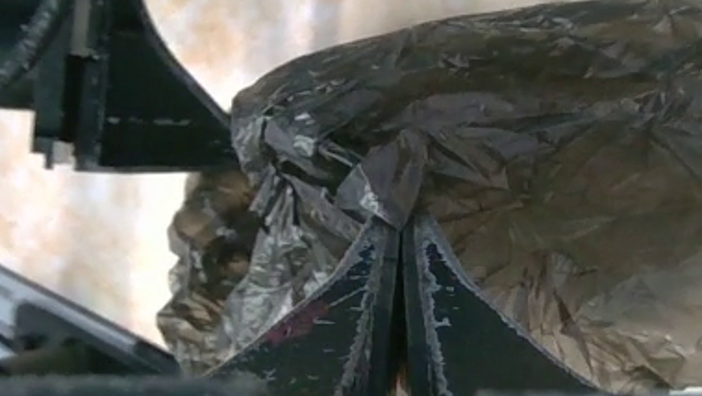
- In this picture, how far from the camera is the surface at column 184, row 154 in millimeters?
- The camera is 384 mm from the surface at column 184, row 154.
- Does the surface at column 123, row 213 fall at a range of less than 800 mm from the camera? (Y/N)
- Y
- How far is the surface at column 649, row 123 from the surface at column 184, row 154 in millimeters?
- roughly 241 mm
